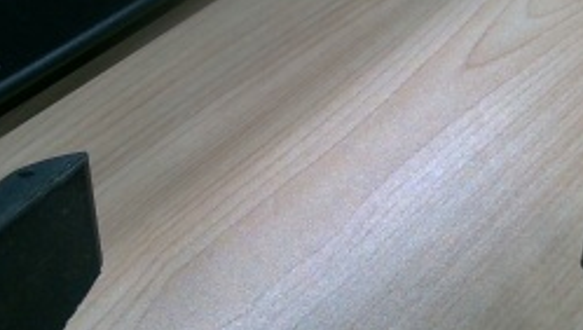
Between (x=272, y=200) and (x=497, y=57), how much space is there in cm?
8.3

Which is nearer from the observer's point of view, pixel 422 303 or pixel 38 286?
pixel 38 286

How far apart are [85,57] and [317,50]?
95 millimetres

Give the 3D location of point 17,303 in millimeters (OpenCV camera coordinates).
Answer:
(-37, 19, 69)

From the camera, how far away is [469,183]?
133 millimetres

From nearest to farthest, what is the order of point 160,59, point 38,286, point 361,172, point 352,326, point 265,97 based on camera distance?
1. point 38,286
2. point 352,326
3. point 361,172
4. point 265,97
5. point 160,59

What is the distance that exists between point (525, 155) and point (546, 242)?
0.084 feet

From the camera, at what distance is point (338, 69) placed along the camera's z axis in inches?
6.63

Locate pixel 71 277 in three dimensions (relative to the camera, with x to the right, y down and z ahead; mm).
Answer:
(-36, 18, 83)

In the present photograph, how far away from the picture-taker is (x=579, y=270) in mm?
114

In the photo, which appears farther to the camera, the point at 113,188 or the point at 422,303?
the point at 113,188

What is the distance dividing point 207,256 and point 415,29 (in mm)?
103

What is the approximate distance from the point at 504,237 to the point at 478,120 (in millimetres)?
37

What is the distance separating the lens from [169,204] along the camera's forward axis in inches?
5.87

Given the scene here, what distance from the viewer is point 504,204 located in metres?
0.127

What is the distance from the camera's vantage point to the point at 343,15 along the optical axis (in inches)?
7.28

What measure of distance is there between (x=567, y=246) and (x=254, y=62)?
11.3 cm

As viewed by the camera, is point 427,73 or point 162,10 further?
point 162,10

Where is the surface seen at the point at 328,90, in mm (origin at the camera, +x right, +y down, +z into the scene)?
(12, -24, 164)

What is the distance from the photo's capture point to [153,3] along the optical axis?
19.5 cm

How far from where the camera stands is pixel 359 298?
12.1 centimetres

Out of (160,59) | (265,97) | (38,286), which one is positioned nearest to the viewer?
(38,286)

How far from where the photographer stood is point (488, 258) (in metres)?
0.120
